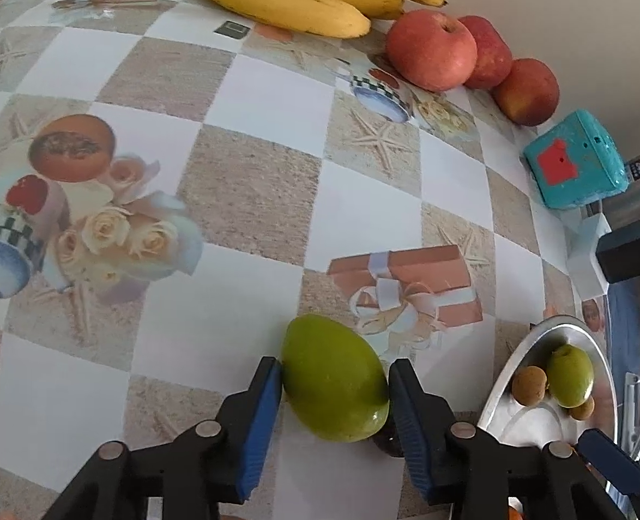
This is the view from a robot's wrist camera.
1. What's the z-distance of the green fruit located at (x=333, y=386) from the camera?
10.9 cm
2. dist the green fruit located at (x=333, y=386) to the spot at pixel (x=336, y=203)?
9.4 cm
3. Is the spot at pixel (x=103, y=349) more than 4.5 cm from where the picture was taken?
yes
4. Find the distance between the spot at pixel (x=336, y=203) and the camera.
16.9 cm
